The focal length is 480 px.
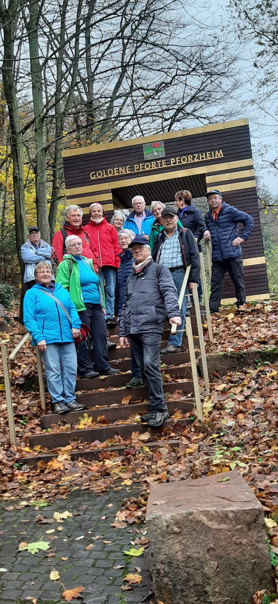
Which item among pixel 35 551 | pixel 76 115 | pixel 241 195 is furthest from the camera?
pixel 76 115

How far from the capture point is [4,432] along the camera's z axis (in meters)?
6.25

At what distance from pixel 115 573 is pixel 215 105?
52.5 ft

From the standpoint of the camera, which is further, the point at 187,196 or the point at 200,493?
the point at 187,196

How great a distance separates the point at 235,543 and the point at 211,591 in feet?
1.00

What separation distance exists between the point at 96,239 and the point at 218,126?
17.9 feet

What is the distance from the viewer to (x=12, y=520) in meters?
4.19

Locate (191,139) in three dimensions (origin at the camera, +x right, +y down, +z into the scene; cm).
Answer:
(129, -399, 1185)

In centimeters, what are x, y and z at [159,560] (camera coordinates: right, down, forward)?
(11, 142, 265)

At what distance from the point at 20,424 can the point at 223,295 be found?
671 cm

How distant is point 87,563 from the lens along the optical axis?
3.32 metres

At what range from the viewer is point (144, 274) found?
5.77m

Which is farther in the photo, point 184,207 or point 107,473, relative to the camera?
point 184,207

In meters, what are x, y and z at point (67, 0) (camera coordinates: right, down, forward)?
(-1.87, -7.81, 12.48)

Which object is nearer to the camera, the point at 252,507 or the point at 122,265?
the point at 252,507

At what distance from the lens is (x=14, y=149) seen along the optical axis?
40.1 ft

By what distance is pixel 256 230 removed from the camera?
11.5 m

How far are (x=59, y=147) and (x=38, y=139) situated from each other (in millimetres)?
3029

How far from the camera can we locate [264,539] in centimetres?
263

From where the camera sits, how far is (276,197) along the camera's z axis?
28.4 m

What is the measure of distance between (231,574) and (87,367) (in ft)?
14.1

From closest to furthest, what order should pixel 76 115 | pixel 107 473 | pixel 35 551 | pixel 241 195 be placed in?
pixel 35 551 < pixel 107 473 < pixel 241 195 < pixel 76 115

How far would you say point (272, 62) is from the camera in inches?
661
